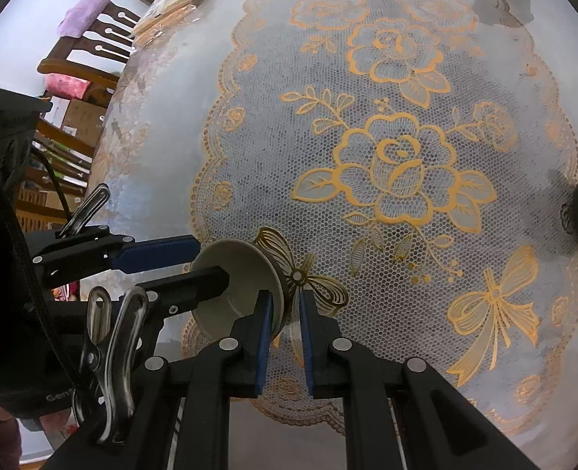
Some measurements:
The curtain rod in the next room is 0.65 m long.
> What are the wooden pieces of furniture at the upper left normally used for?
Sitting on
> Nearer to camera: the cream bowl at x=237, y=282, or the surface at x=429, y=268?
surface at x=429, y=268
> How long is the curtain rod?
0.65 m
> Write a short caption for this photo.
Robot gripper over a lace-patterned tablecloth
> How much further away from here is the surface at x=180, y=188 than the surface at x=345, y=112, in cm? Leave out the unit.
4.6
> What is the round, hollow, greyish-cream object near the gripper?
It is a small bowl or cup.
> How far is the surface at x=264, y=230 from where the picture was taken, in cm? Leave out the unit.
15.0
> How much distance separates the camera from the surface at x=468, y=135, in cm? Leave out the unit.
10.6
